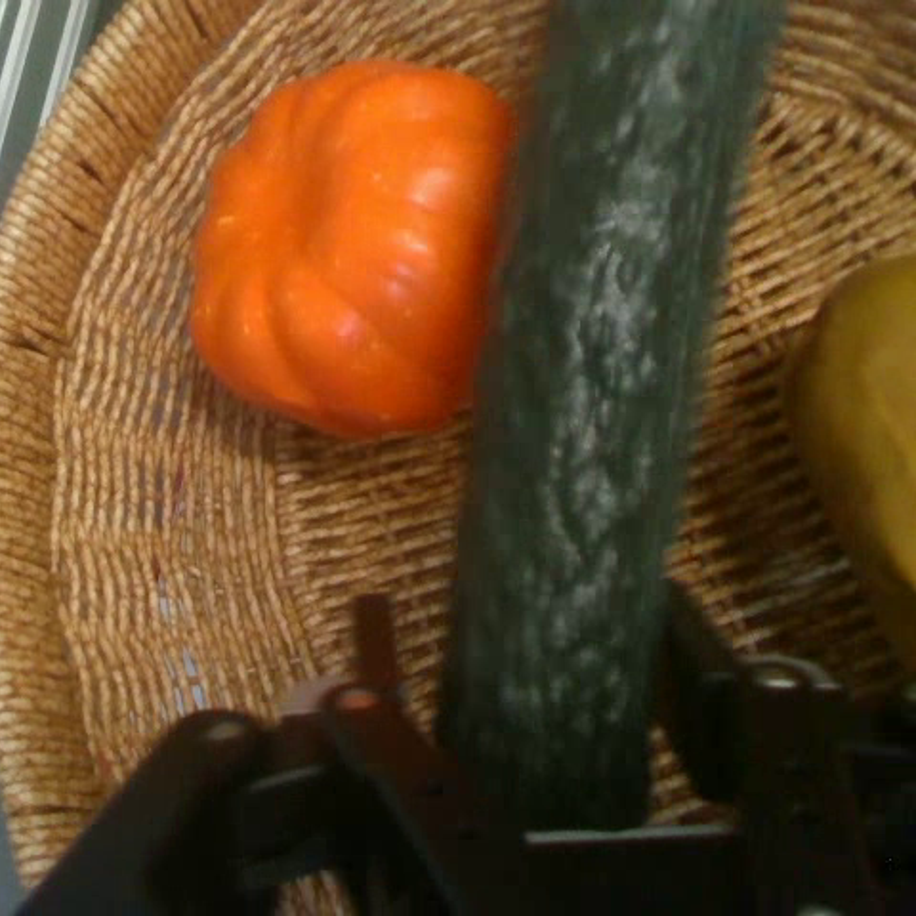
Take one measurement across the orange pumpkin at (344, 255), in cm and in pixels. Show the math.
Real size: about 7.2 cm
Edges: (312, 426), (382, 61)
Size in the image = sqrt((382 - 312)^2 + (426 - 61)^2) = 372 px
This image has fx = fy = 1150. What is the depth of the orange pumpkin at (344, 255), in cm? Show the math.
Distance from the camera = focal length * real size / size in the image = 1150 * 7.2 / 372 = 22.3 cm
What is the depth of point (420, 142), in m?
0.211
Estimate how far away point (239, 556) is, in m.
0.266
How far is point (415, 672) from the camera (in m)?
0.254
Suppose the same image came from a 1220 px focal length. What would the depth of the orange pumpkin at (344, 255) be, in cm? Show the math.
Distance from the camera = focal length * real size / size in the image = 1220 * 7.2 / 372 = 23.6 cm
